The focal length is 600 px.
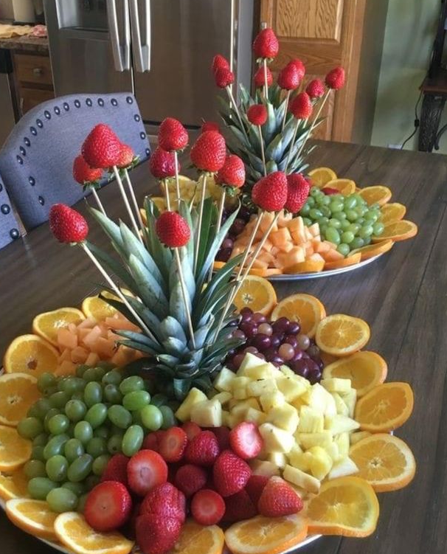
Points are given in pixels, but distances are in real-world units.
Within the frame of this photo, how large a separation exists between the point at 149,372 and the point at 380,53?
3.07 metres

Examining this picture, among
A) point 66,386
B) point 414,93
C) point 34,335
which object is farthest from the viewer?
point 414,93

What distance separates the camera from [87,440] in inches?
29.9

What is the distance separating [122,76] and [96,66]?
0.58ft

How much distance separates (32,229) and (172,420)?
3.00ft

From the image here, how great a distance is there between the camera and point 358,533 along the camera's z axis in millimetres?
656

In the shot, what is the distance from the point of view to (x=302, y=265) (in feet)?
4.08

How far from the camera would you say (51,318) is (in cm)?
105

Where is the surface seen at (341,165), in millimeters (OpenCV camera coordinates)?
(369, -347, 1886)

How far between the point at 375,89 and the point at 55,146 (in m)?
2.39

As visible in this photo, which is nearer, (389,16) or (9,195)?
(9,195)

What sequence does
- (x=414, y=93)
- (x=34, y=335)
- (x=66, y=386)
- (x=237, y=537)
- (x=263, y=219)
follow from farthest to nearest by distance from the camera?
1. (x=414, y=93)
2. (x=263, y=219)
3. (x=34, y=335)
4. (x=66, y=386)
5. (x=237, y=537)

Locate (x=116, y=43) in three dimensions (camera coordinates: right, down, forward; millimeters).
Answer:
(-520, -1130, 2915)

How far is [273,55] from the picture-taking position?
1425 mm

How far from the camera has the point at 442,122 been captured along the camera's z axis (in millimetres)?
3465

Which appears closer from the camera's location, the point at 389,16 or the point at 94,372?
the point at 94,372

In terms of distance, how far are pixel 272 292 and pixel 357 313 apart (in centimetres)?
17

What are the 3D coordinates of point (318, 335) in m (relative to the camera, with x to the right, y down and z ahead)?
(0.16, 0.10, 1.01)

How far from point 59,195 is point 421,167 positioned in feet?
3.56

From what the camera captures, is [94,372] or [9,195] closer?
[94,372]

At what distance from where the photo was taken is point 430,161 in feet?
6.26

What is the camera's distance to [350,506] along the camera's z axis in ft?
2.27

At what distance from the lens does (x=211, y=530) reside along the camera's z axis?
0.68 m
